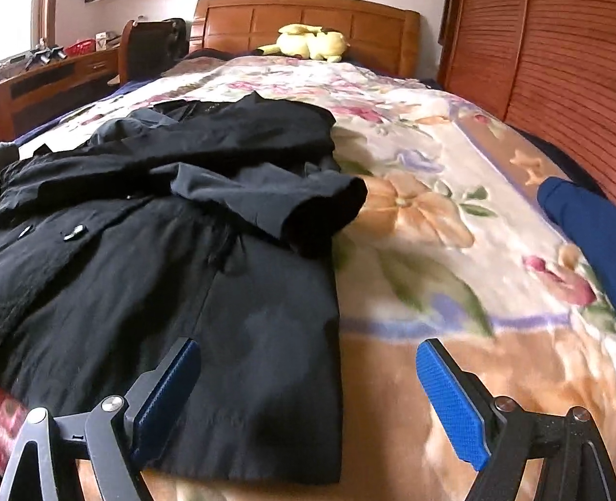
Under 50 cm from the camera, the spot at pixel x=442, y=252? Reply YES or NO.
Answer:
YES
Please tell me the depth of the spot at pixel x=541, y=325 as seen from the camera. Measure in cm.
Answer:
The depth is 18.5 cm.
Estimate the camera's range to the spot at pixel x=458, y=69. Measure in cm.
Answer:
It's about 119.1 cm away.
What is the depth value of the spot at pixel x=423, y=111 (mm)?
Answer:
Maybe 689 mm.
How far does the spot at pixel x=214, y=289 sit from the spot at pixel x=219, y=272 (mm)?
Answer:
About 15 mm.
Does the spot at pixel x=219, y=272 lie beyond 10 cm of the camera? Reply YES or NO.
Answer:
YES
